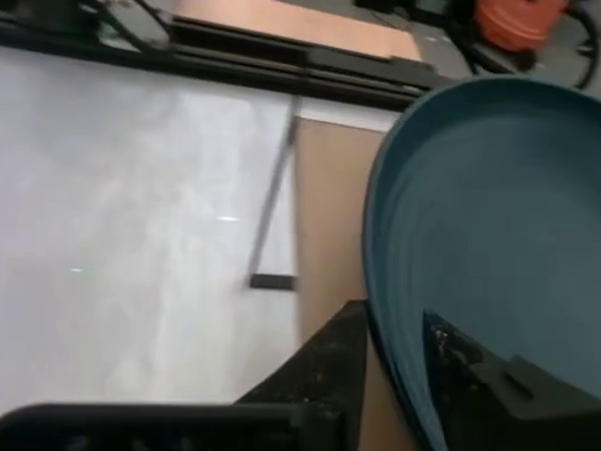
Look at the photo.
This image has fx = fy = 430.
Operator: In the direction the gripper is pointing, how far off is the teal plate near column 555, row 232 (millimetres)? A rough figure will do.
Robot: 80 mm
Operator: If the gripper were to line up with the teal plate, would it shift left or right?
Robot: right
